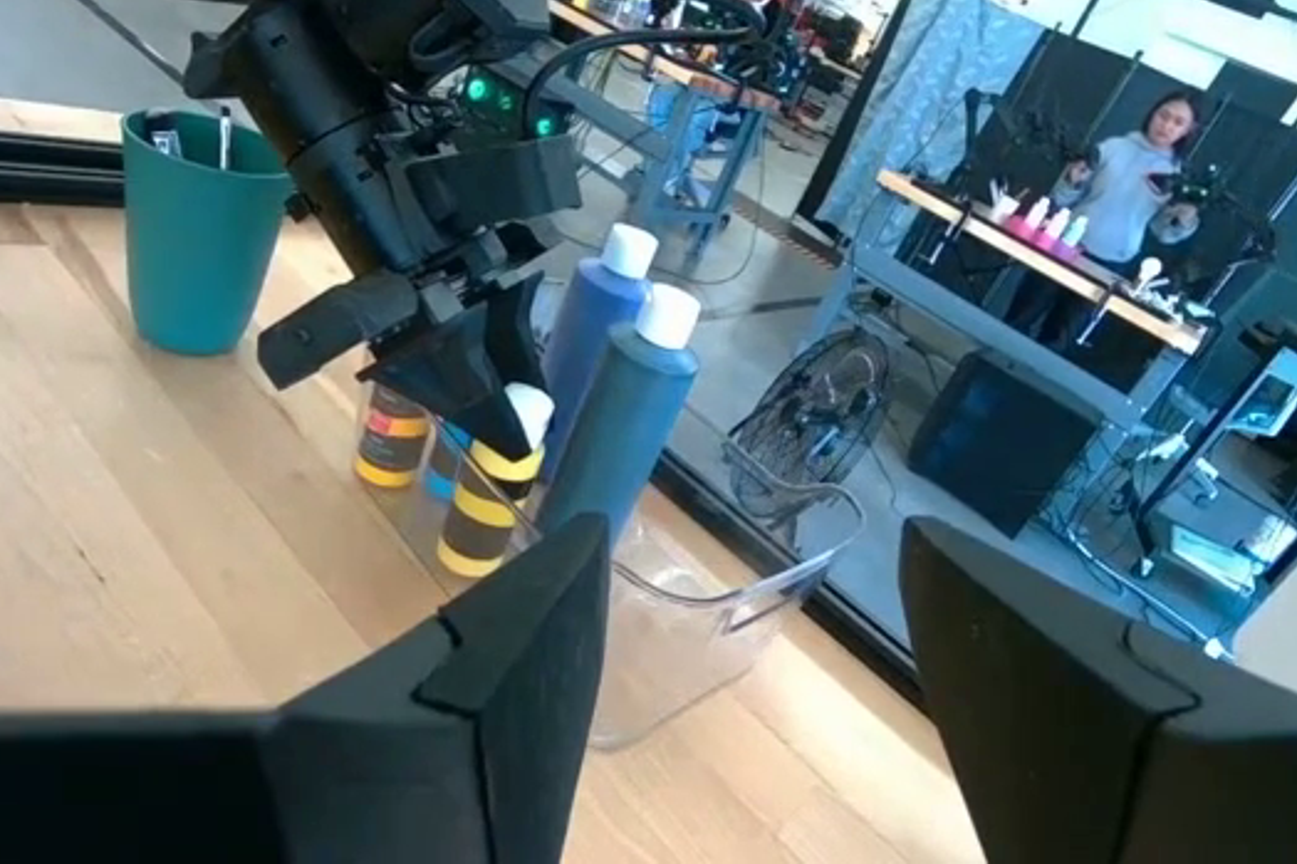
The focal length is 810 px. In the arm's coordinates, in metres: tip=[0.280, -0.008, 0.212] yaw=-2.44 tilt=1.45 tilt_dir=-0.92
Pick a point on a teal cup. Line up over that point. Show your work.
Teal cup: at (206, 211)
Spot straight below the gripper: below the image
Error right in the image ≈ -0.238 m
Error up in the image ≈ 0.338 m
Image right, in the arm's axes = (cos(yaw), sin(yaw)) = (cos(-2.44), sin(-2.44)) = (-0.764, -0.645)
Image up, in the arm's axes = (-sin(yaw), cos(yaw)) = (0.645, -0.764)
Move = error right × image right + error up × image up = -0.238 × (-0.764, -0.645) + 0.338 × (0.645, -0.764) = (0.400, -0.105) m
Target = tip + move = (0.280, -0.008) + (0.400, -0.105) = (0.680, -0.113) m
Distance to move = √(0.400² + (-0.105)²) = 0.414 m
Lined up before moving (within 0.02 m)? 0.414 ≥ 0.02, so no
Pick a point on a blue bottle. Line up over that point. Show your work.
Blue bottle: at (639, 384)
Spot straight below the gripper: below the image
Error right in the image ≈ 0.004 m
Error up in the image ≈ 0.260 m
Image right, in the arm's axes = (cos(yaw), sin(yaw)) = (cos(-2.44), sin(-2.44)) = (-0.764, -0.645)
Image up, in the arm's axes = (-sin(yaw), cos(yaw)) = (0.645, -0.764)
Move = error right × image right + error up × image up = 0.004 × (-0.764, -0.645) + 0.260 × (0.645, -0.764) = (0.165, -0.201) m
Target = tip + move = (0.280, -0.008) + (0.165, -0.201) = (0.445, -0.209) m
Distance to move = √(0.165² + (-0.201)²) = 0.260 m
Lined up before moving (within 0.02 m)? 0.260 ≥ 0.02, so no
